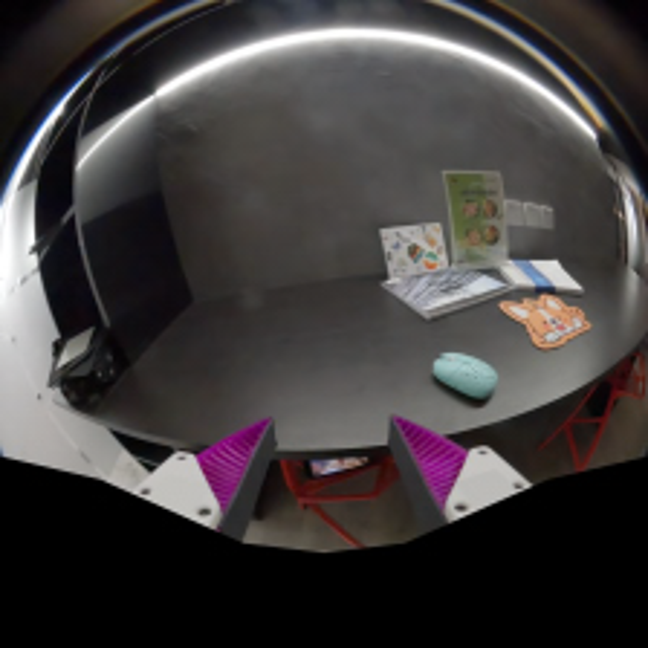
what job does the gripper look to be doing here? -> The gripper is open and empty in front of the table, perhaps about to pick something up, but the exact task isn't clear.
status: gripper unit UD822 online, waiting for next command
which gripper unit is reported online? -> UD822
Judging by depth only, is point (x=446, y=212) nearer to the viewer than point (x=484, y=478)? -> no
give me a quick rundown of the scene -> A wide fisheye view shows a dark table against a grey wall, with a teal rounded object, an orange animal-shaped mat, some papers and upright cards on its right side. Two gripper fingers with magenta ribbed pads are at the bottom, and red metal furniture frames show below the table edge. A bright curved strip of light runs across the top.
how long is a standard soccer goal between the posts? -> A full-size soccer goal is 7.32 m wide between the posts.
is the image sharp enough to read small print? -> No, the image is soft and low resolution, so small print isn't legible.
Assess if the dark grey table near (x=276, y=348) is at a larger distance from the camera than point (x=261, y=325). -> no
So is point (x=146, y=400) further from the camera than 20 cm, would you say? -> yes
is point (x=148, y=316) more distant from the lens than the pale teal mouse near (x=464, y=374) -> yes
